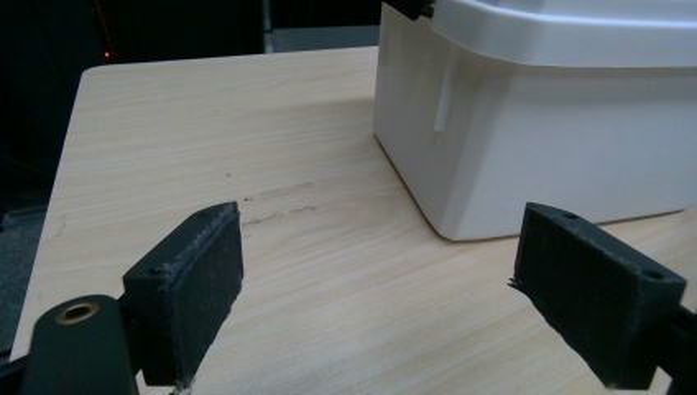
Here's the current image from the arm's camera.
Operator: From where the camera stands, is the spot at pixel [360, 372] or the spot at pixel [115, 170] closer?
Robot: The spot at pixel [360, 372]
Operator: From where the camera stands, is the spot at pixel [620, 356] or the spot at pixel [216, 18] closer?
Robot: The spot at pixel [620, 356]
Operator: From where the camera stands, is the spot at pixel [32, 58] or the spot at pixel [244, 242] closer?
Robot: The spot at pixel [244, 242]
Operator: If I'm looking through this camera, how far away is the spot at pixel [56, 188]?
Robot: Roughly 25.5 cm
